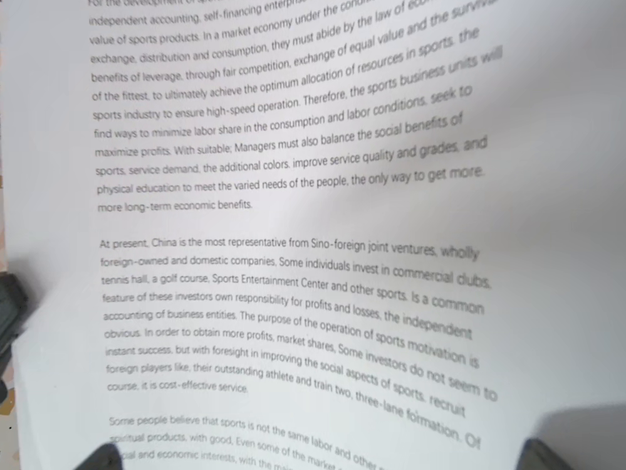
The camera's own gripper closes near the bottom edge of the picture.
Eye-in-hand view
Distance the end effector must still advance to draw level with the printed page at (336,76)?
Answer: 78 millimetres in the pointing direction.
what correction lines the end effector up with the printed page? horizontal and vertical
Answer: Shift 6 millimetres to the right and 66 millimetres up.
